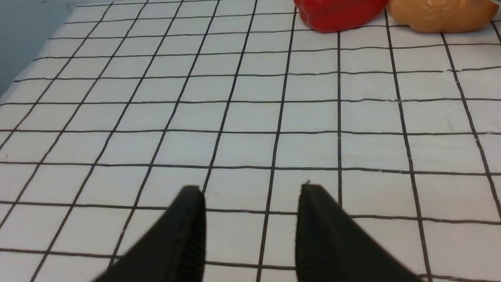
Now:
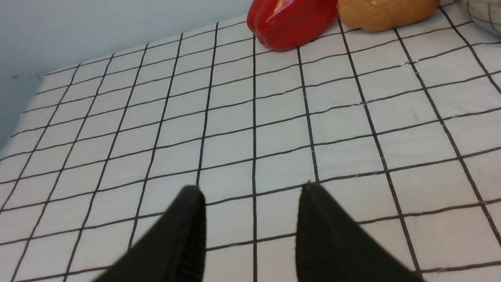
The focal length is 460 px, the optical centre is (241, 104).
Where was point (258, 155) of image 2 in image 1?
[283, 130]
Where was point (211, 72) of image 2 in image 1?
[246, 39]
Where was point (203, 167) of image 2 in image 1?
[225, 130]
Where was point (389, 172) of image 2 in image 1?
[414, 174]
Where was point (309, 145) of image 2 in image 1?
[335, 131]
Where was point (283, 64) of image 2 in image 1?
[321, 46]
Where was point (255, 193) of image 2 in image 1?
[274, 167]
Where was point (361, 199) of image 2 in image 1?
[381, 195]
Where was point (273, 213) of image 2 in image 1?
[289, 190]
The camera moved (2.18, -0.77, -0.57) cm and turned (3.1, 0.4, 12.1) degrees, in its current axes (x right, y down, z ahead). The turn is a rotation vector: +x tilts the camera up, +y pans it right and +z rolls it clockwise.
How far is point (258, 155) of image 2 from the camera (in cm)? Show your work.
Same point in image 1: (283, 130)
Lens distortion: small
Without the rotation = (283, 130) rotated by (-3.1, -0.4, -12.1) degrees = (287, 146)
Shift in x = 287 - 258 = 29 px
Pixels from centre = 287 - 241 = 46 px
Depth = (focal length * move right - pixels from centre * move ahead) / shift = (460 * 2.18 - 46 * (-0.57)) / 29 = (1002.8 - (-26.22)) / 29 = 1029.02 / 29 = 35.5 cm
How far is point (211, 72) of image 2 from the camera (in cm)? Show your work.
Same point in image 1: (246, 39)
Lens distortion: small
Without the rotation = (246, 39) rotated by (-3.1, -0.4, -12.1) degrees = (232, 65)
Shift in x = 232 - 211 = 21 px
Pixels from centre = 232 - 241 = -9 px
Depth = (focal length * move right - pixels from centre * move ahead) / shift = (460 * 2.18 - (-9) * (-0.57)) / 21 = (1002.8 - 5.13) / 21 = 997.67 / 21 = 47.5 cm
